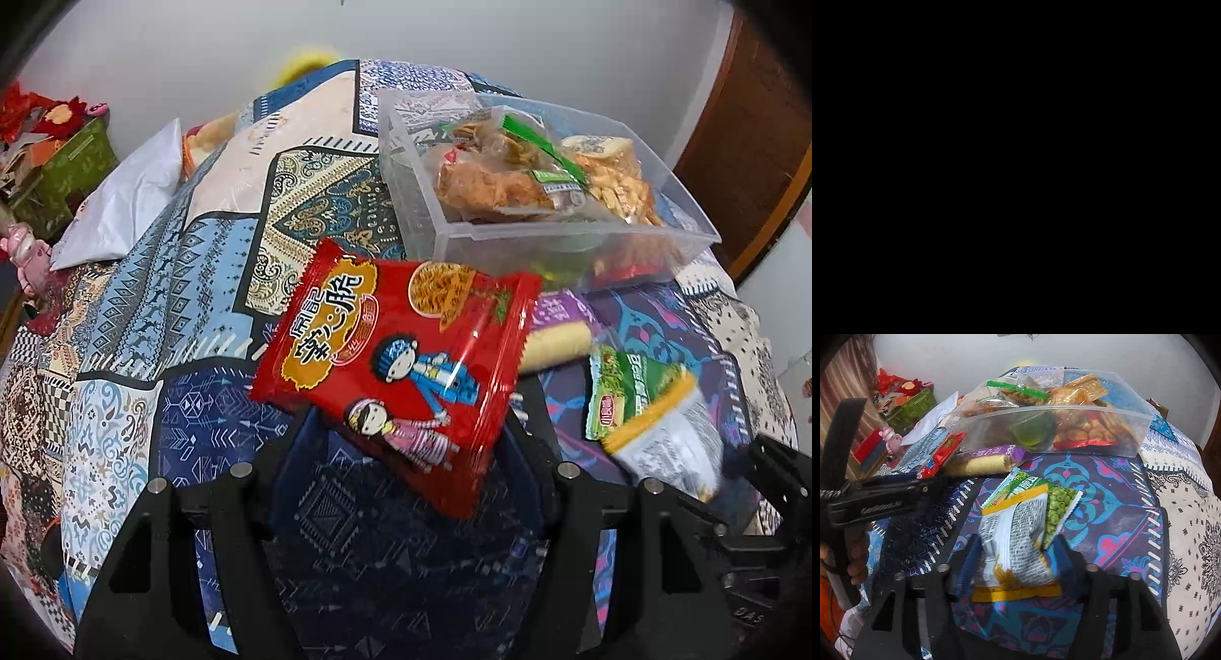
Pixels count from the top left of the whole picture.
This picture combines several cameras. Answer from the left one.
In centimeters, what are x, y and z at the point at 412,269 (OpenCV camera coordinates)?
(0.2, -2.4, 12.9)

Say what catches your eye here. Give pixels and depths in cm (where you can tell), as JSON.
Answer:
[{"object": "patterned table", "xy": [153, 314], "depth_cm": 18.8}, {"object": "clear bin", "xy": [508, 239]}, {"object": "red noodle pack", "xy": [397, 356], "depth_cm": 11.4}]

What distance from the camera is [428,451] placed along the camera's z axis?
9.5 centimetres

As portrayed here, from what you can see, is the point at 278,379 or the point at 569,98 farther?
the point at 569,98

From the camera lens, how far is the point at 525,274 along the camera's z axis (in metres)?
0.11

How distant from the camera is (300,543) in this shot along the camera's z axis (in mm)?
105

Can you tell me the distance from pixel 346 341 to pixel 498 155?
134 millimetres

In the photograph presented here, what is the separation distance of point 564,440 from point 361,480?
0.316 feet

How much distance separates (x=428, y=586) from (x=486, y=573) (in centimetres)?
2.4

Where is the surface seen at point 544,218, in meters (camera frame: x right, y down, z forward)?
(0.059, -0.047, 0.119)

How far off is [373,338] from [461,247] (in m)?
0.05

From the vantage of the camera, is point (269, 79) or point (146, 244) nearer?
point (146, 244)

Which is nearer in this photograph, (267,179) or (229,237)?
(229,237)

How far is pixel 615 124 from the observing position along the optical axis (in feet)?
0.69

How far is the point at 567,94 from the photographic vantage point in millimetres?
1006

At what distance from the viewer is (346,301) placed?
13.8 centimetres

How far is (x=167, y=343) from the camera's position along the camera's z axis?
17.3 centimetres

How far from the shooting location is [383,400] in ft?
0.35
